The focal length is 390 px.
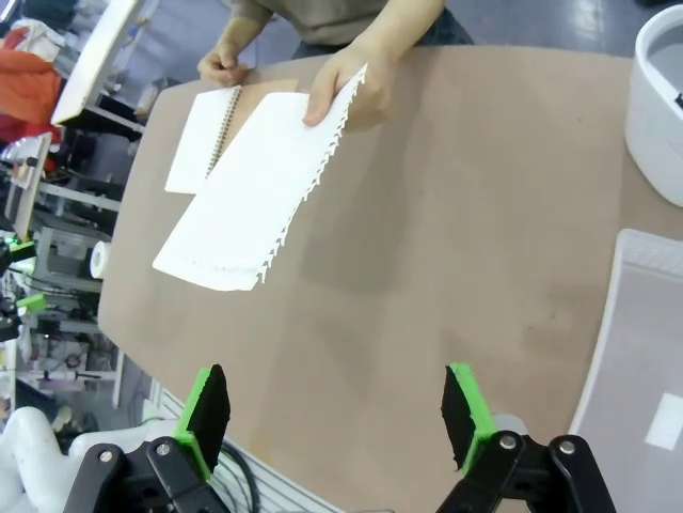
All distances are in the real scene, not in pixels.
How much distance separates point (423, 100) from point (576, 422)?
1.291ft

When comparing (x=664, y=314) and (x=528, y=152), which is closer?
(x=664, y=314)

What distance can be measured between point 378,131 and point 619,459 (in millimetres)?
461

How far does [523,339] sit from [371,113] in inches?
10.53

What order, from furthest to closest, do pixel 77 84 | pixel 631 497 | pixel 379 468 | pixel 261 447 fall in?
1. pixel 77 84
2. pixel 261 447
3. pixel 379 468
4. pixel 631 497

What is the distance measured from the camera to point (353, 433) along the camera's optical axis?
1.387 feet

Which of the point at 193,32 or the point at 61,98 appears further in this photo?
the point at 193,32

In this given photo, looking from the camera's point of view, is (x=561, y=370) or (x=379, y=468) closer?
(x=561, y=370)

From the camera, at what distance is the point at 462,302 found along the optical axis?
38.4cm

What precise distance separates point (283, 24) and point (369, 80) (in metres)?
2.066

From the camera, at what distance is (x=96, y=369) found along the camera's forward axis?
2429 millimetres

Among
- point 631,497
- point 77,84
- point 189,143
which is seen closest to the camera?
point 631,497

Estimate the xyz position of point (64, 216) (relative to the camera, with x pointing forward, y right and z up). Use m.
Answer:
(2.335, -2.045, 0.365)

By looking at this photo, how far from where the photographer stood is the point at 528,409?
1.080ft

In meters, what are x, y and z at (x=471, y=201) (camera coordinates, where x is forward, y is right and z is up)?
(0.395, 0.137, 0.069)

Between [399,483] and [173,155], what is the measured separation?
2.319 feet

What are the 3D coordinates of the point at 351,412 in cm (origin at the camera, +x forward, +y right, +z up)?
(42.9, 1.1, -16.8)

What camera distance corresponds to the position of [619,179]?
312mm

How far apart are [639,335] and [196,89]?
2.791 feet

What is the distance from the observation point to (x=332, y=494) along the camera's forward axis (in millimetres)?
423

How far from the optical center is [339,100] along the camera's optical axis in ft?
1.116

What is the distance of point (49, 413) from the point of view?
208.0 centimetres

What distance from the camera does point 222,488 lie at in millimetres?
708
